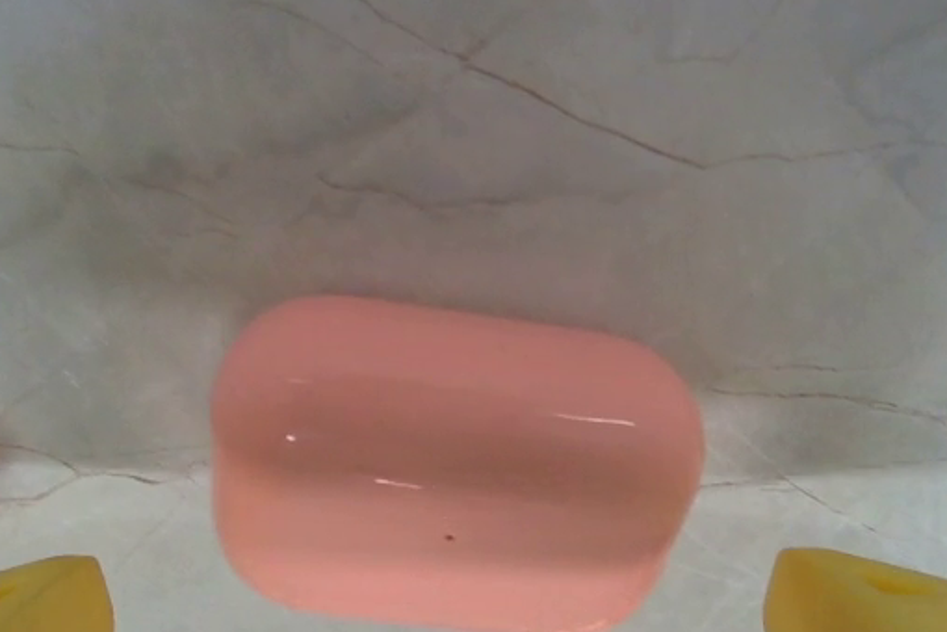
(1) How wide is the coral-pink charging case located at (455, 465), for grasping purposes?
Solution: 58 mm
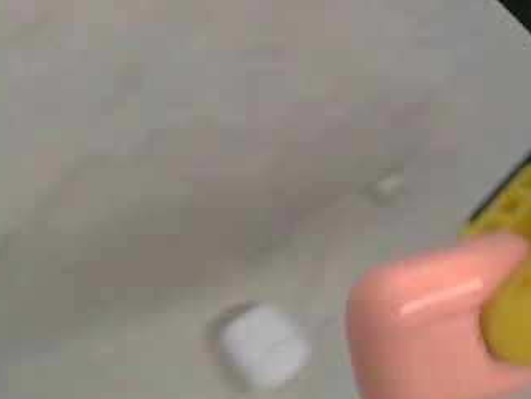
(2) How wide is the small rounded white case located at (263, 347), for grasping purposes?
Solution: 49 mm
